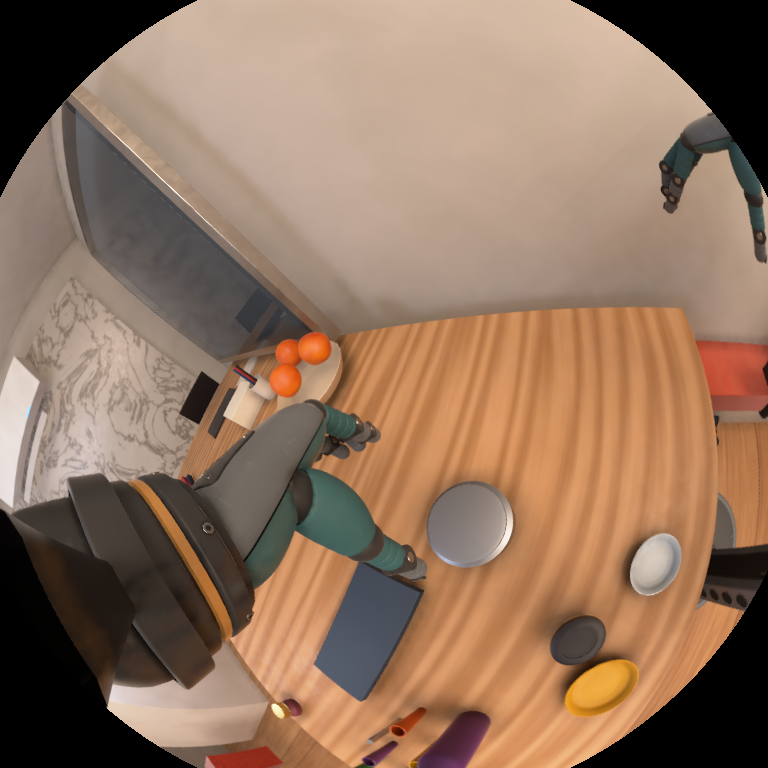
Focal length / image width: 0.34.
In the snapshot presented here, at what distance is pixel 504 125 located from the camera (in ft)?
0.753

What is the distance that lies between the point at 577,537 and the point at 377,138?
2.343 feet

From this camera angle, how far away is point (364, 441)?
20.1 cm

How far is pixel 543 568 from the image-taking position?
228 millimetres

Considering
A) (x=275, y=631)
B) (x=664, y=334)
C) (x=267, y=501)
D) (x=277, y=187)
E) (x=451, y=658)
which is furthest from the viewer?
(x=277, y=187)

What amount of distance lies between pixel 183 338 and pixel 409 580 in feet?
8.762

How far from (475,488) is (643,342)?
387mm

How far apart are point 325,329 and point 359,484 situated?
45.4cm

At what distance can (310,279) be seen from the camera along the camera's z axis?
77.9cm

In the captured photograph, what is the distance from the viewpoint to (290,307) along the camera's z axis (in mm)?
666

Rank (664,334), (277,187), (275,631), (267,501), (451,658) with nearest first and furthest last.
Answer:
(267,501) < (451,658) < (664,334) < (275,631) < (277,187)

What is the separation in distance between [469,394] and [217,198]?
2.906 ft

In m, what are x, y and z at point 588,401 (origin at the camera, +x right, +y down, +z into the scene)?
(0.314, 0.027, 0.307)

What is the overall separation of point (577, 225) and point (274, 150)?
66.0cm

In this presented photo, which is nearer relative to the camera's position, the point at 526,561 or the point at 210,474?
the point at 210,474

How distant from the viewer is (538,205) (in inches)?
13.25

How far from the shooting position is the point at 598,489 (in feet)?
0.786

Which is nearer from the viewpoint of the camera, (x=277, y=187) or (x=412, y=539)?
(x=412, y=539)

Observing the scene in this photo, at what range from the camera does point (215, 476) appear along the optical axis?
0.071 meters

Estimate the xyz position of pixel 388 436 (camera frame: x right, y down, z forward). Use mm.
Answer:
(9, 103, 499)

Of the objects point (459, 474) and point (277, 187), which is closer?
point (459, 474)

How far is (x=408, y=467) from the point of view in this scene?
0.437 meters

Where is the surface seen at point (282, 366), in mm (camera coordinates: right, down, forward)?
(-249, -43, 598)
